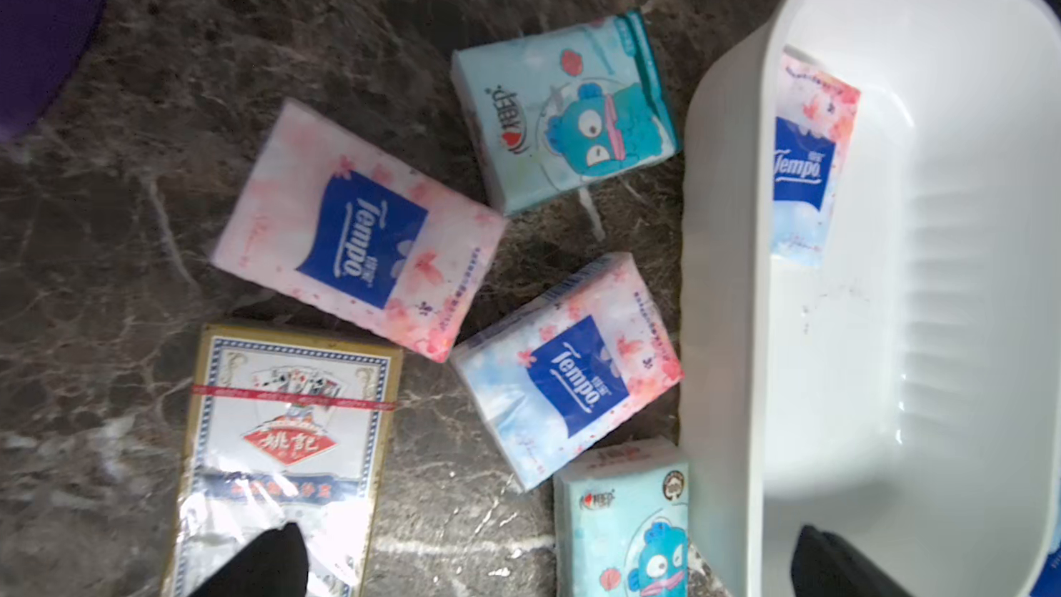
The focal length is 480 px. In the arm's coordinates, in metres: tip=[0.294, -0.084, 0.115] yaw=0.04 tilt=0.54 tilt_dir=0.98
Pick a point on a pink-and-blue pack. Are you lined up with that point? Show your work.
Pink-and-blue pack: at (574, 361)
Spot straight below the gripper: (487, 432)
Offset right in the picture ≈ 0.031 m
Offset up in the picture ≈ 0.021 m
Picture right, in the arm's axes = (cos(yaw), sin(yaw)) = (cos(0.04), sin(0.04)) = (0.999, 0.040)
Picture up, in the arm's axes = (-sin(yaw), cos(yaw)) = (-0.040, 0.999)
Move = offset right · picture right + offset up · picture up = 0.031 · (0.999, 0.040) + 0.021 · (-0.040, 0.999) = (0.030, 0.022) m
Goal = tip + move = (0.294, -0.084) + (0.030, 0.022) = (0.324, -0.062) m
Length of the move = √(0.030² + 0.022²) = 0.037 m
Lined up (within 0.02 m)? 0.037 ≥ 0.02, so no
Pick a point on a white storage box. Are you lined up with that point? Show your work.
White storage box: at (874, 385)
Spot straight below the gripper: (487, 432)
Offset right in the picture ≈ 0.210 m
Offset up in the picture ≈ -0.007 m, ignoring height (the point only appears above the landing spot because of the viewpoint)
Picture right, in the arm's axes = (cos(yaw), sin(yaw)) = (cos(0.04), sin(0.04)) = (0.999, 0.040)
Picture up, in the arm's axes = (-sin(yaw), cos(yaw)) = (-0.040, 0.999)
Move = offset right · picture right + offset up · picture up = 0.210 · (0.999, 0.040) + (-0.007) · (-0.040, 0.999) = (0.210, 0.001) m
Goal = tip + move = (0.294, -0.084) + (0.210, 0.001) = (0.504, -0.083) m
Length of the move = √(0.210² + 0.001²) = 0.210 m
Lined up (within 0.02 m)? 0.210 ≥ 0.02, so no
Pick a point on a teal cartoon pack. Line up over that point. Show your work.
Teal cartoon pack: at (565, 111)
Spot straight below the gripper: (487, 432)
Offset right in the picture ≈ 0.026 m
Offset up in the picture ≈ 0.103 m
Picture right, in the arm's axes = (cos(yaw), sin(yaw)) = (cos(0.04), sin(0.04)) = (0.999, 0.040)
Picture up, in the arm's axes = (-sin(yaw), cos(yaw)) = (-0.040, 0.999)
Move = offset right · picture right + offset up · picture up = 0.026 · (0.999, 0.040) + 0.103 · (-0.040, 0.999) = (0.022, 0.104) m
Goal = tip + move = (0.294, -0.084) + (0.022, 0.104) = (0.316, 0.020) m
Length of the move = √(0.022² + 0.104²) = 0.106 m
Already lined up (within 0.02 m)? 0.106 ≥ 0.02, so no
